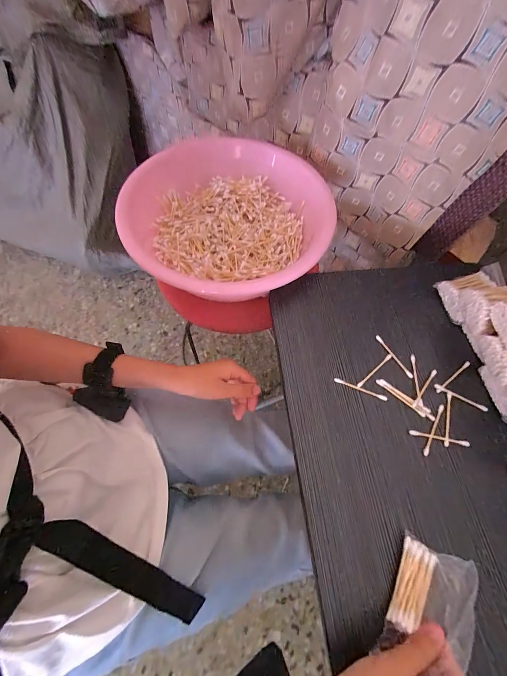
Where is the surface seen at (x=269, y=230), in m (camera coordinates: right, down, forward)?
(0.031, -0.207, 0.526)

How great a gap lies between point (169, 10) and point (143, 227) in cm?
44.5

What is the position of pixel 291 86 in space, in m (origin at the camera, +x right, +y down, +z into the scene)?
(0.072, -0.483, 0.516)

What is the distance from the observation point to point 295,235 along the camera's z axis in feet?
1.71

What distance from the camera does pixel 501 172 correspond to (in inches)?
16.27

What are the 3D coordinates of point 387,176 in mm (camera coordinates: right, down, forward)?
(244, -298, 505)

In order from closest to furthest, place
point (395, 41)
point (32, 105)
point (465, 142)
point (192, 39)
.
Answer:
1. point (395, 41)
2. point (465, 142)
3. point (192, 39)
4. point (32, 105)

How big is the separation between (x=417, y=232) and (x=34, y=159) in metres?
0.93

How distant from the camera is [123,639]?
0.35 m

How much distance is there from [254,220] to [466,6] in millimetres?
366

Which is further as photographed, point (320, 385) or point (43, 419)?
point (320, 385)

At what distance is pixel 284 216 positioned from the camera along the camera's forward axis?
540 millimetres

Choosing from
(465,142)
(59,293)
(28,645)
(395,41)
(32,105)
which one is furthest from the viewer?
(59,293)

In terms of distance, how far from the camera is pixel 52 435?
361 millimetres

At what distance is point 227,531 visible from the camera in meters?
0.44

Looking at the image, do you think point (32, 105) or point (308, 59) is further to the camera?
point (32, 105)

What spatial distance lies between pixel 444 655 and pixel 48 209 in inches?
43.27

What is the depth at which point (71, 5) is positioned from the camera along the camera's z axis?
565 millimetres

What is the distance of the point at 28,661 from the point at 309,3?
0.87 metres

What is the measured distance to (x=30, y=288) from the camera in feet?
3.28

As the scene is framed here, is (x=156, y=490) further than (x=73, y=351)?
Yes

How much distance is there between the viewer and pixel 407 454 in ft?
1.40

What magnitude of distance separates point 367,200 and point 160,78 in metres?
0.64
